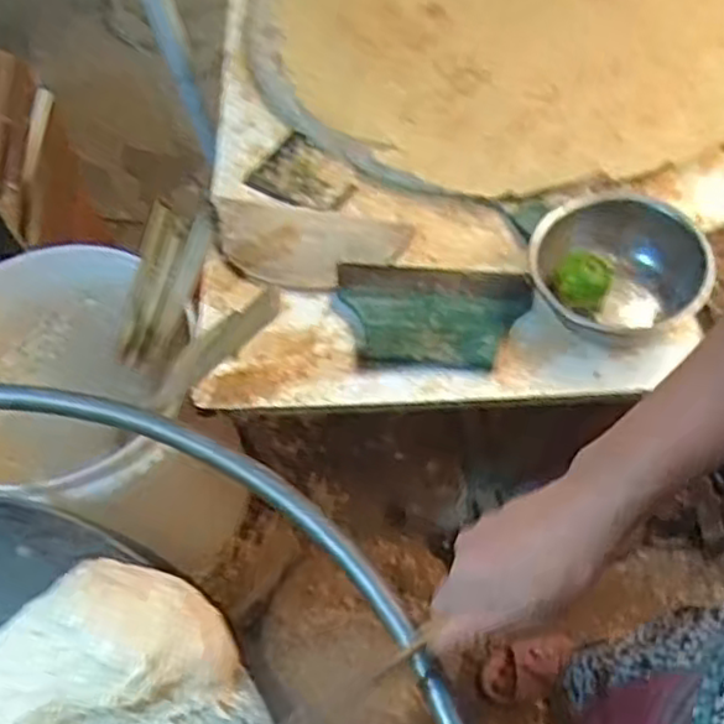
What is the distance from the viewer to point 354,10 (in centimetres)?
103.8

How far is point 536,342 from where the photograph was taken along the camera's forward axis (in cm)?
79.7

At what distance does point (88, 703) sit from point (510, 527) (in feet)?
0.83

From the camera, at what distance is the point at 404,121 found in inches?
38.48

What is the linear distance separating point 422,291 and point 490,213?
0.410 feet

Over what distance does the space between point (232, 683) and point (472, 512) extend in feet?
3.11

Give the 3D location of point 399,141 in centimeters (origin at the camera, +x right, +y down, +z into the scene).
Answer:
(4.4, -23.4, 93.0)

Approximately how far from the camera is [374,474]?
147.3cm

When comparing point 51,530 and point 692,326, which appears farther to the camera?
point 692,326

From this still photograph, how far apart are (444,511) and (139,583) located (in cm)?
103.1

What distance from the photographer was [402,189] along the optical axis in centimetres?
91.9

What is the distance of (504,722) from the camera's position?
1202 millimetres

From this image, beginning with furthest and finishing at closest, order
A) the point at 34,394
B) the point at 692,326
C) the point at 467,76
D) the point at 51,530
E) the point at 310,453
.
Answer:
the point at 310,453, the point at 467,76, the point at 692,326, the point at 34,394, the point at 51,530

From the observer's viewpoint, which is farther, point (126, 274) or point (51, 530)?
point (126, 274)

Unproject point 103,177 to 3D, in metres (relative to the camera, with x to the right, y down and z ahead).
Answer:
(-0.569, -0.403, 1.984)

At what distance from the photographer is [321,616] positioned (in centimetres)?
111.7

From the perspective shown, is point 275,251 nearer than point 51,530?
No

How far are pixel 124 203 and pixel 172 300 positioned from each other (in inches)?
48.35

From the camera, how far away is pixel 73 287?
94.1 centimetres

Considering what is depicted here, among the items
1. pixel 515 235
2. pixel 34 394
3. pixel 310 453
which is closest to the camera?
pixel 34 394

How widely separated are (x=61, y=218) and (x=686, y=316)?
49.52 inches

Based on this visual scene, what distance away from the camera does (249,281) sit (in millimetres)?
872

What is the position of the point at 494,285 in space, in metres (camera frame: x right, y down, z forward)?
(0.134, -0.074, 0.828)
